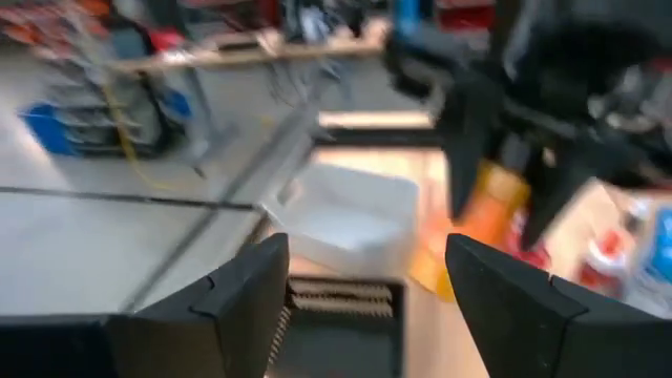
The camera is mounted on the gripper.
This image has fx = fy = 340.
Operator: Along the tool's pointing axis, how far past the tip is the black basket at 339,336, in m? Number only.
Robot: 0.210
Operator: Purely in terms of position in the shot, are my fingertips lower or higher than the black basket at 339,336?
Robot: higher
